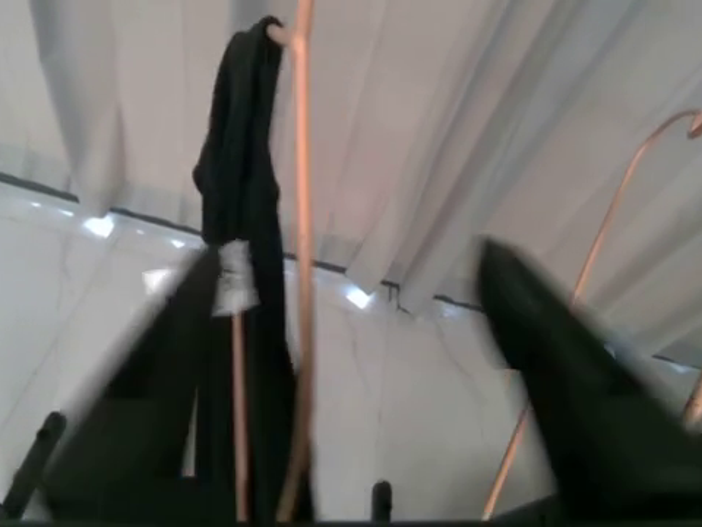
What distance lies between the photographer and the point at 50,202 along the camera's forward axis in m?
1.276

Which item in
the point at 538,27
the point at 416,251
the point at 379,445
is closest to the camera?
the point at 538,27

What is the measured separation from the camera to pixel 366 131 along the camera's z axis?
109.5 centimetres

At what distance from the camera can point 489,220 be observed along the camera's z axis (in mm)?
1174

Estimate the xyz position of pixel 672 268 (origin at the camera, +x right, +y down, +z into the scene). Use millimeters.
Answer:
(760, 12, 1179)

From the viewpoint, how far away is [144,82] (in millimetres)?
1040

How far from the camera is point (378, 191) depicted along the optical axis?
1.232 meters

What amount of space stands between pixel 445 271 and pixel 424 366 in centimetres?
26.6

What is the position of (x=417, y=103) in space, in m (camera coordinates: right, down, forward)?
(0.139, -0.338, 1.015)

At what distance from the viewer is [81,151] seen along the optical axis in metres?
1.160

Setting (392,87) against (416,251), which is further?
(416,251)

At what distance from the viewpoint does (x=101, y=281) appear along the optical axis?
1.189 m

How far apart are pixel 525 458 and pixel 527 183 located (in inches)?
27.11

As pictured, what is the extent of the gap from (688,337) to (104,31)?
172.0 cm

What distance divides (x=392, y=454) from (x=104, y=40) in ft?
3.702

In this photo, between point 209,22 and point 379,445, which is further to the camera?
point 379,445

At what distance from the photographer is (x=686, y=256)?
1.144 m

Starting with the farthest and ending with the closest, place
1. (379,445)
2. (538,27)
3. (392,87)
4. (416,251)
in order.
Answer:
1. (416,251)
2. (379,445)
3. (392,87)
4. (538,27)

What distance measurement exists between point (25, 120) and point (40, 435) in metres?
0.785

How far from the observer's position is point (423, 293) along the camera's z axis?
4.347 ft

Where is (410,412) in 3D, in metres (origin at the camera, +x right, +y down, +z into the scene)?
(0.147, 0.374, 1.210)

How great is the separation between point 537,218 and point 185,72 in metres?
0.876

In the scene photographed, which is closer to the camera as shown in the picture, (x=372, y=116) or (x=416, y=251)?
(x=372, y=116)
